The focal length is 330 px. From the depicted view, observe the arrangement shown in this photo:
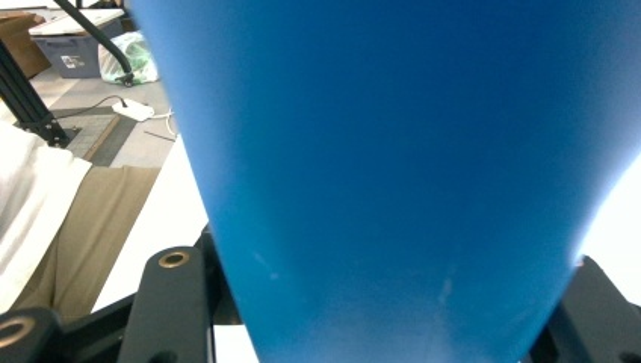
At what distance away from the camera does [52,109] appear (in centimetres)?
158.1

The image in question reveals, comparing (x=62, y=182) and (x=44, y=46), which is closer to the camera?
(x=62, y=182)

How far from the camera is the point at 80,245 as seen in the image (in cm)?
30.9

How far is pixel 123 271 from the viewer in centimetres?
17.6

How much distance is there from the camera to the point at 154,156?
4.279 ft

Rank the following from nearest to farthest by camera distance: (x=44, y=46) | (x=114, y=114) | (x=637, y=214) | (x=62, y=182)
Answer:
(x=637, y=214) → (x=62, y=182) → (x=114, y=114) → (x=44, y=46)

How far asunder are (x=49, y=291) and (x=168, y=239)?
0.192 meters

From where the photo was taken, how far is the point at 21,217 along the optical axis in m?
0.283

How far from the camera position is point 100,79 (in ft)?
6.044

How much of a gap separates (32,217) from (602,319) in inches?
15.12

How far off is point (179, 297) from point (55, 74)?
247.9cm

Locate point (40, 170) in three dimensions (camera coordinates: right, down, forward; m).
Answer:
(-0.277, -0.011, 0.323)

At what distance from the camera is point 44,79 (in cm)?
187.0

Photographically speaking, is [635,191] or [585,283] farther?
[635,191]

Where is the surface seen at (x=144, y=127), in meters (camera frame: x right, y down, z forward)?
(-0.784, -0.238, 1.460)

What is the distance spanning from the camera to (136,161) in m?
1.284

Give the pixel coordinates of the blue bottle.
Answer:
(393,182)

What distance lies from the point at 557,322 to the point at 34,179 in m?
0.406
